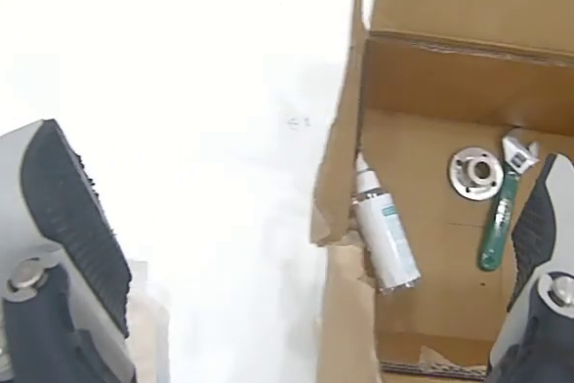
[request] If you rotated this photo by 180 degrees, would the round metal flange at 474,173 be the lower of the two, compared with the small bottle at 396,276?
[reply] Yes.
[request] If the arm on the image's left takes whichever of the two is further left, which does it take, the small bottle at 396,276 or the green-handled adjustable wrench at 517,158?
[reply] The small bottle.
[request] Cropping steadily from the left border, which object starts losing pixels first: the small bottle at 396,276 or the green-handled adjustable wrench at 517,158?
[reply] The small bottle.
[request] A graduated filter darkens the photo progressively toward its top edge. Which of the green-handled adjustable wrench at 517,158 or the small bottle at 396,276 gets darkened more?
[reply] The green-handled adjustable wrench.
